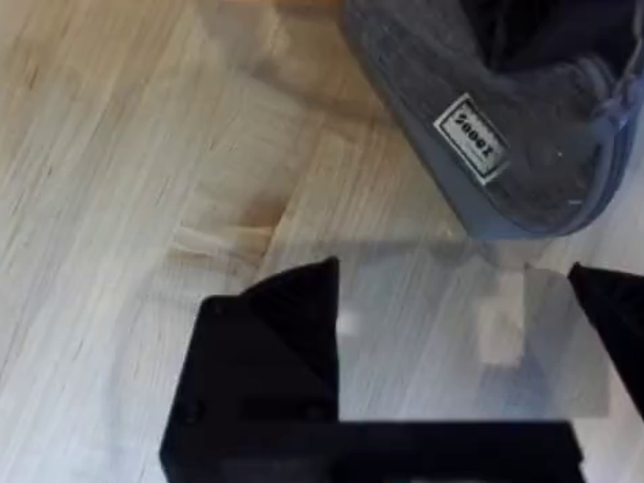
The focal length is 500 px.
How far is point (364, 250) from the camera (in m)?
0.255
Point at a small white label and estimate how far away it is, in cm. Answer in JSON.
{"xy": [465, 128], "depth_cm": 21.4}
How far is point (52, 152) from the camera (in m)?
0.257
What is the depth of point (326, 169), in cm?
25.9
